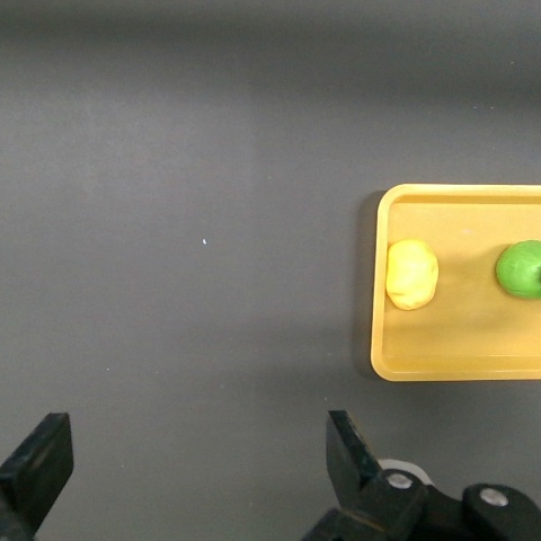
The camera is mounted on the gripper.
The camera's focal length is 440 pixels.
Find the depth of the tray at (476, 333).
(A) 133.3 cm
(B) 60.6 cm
B
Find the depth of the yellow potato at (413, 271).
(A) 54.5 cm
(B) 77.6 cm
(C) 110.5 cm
A
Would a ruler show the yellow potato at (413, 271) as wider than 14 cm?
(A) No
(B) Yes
A
